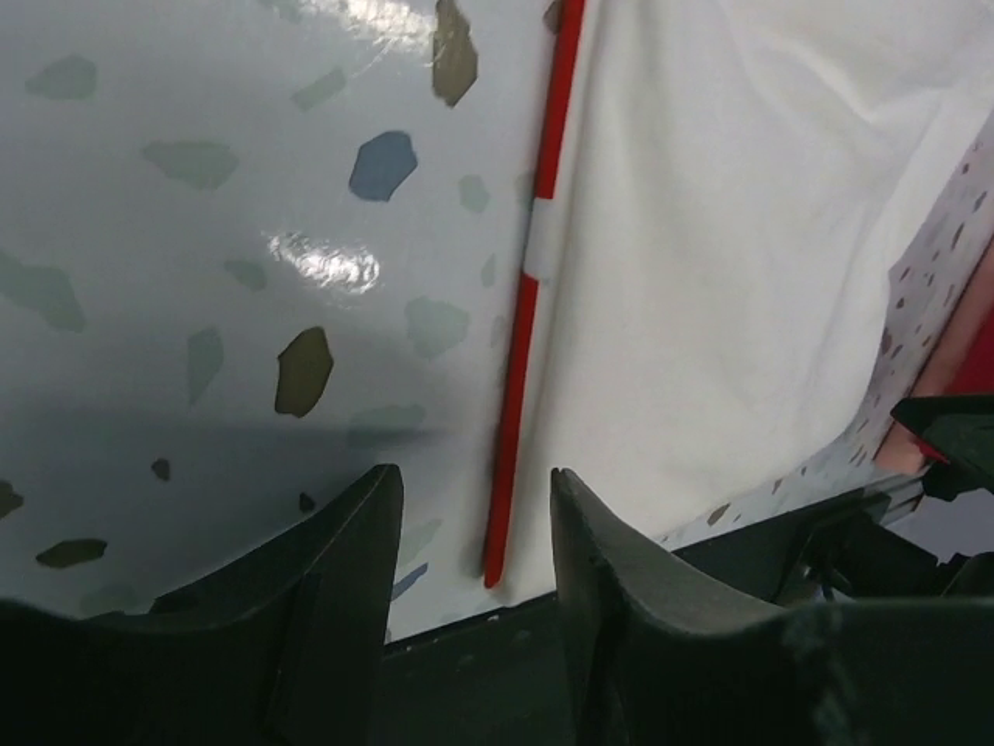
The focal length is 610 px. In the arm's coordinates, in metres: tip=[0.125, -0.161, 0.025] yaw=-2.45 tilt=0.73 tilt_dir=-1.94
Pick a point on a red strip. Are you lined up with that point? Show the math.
Red strip: pixel (564, 62)
Where the gripper would land if lowered straight down: (433, 443)
Error right in the image ≈ 0.036 m
Error up in the image ≈ 0.090 m
Image right, in the arm's axes = (cos(yaw), sin(yaw)) = (cos(-2.45), sin(-2.45)) = (-0.770, -0.638)
Image up, in the arm's axes = (-sin(yaw), cos(yaw)) = (0.638, -0.770)
Move = error right × image right + error up × image up = 0.036 × (-0.770, -0.638) + 0.090 × (0.638, -0.770) = (0.030, -0.092) m
New position = tip + move = (0.125, -0.161) + (0.030, -0.092) = (0.155, -0.253) m
Distance to move = √(0.030² + (-0.092)²) = 0.097 m
Lined up (within 0.02 m)? 0.097 ≥ 0.02, so no
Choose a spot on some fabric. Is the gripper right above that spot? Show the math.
Fabric: pixel (768, 148)
Where the gripper would land if lowered straight down: (433, 443)
Error right in the image ≈ 0.129 m
Error up in the image ≈ 0.065 m
Image right, in the arm's axes = (cos(yaw), sin(yaw)) = (cos(-2.45), sin(-2.45)) = (-0.770, -0.638)
Image up, in the arm's axes = (-sin(yaw), cos(yaw)) = (0.638, -0.770)
Move = error right × image right + error up × image up = 0.129 × (-0.770, -0.638) + 0.065 × (0.638, -0.770) = (-0.058, -0.132) m
New position = tip + move = (0.125, -0.161) + (-0.058, -0.132) = (0.067, -0.293) m
Distance to move = √((-0.058)² + (-0.132)²) = 0.144 m
Lined up (within 0.02 m)? 0.144 ≥ 0.02, so no
